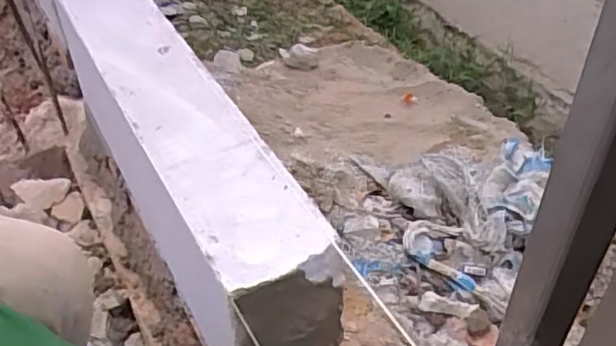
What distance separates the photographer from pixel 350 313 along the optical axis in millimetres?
763

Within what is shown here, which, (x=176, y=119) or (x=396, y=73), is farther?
(x=396, y=73)

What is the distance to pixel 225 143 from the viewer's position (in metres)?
0.556

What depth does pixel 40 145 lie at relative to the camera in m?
1.003

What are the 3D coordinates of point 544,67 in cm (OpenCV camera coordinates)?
(55.2, -24.6, 139.2)

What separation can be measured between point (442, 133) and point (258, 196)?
68.7cm

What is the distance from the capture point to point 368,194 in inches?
38.35

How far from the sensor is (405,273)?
2.787ft

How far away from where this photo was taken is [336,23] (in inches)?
63.44

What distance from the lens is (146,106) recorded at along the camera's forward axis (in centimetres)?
60.4

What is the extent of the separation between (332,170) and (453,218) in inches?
8.09

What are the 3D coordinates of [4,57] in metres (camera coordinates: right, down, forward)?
(-0.590, -0.228, 1.235)

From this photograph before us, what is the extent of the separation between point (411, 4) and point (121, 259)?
1.228 m

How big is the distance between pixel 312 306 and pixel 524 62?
3.798 ft

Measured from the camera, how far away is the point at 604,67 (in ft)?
1.212

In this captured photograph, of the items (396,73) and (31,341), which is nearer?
(31,341)

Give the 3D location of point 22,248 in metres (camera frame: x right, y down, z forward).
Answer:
(-0.159, 0.042, 0.354)

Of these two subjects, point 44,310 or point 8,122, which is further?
point 8,122

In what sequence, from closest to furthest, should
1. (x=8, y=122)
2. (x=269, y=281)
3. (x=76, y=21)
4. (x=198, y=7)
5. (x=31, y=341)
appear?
(x=31, y=341) → (x=269, y=281) → (x=76, y=21) → (x=8, y=122) → (x=198, y=7)

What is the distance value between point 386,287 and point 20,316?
0.589 meters

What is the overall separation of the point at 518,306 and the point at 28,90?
3.076 ft

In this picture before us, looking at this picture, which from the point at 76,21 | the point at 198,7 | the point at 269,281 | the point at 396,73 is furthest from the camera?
the point at 198,7

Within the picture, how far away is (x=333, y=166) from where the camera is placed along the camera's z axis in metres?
1.001
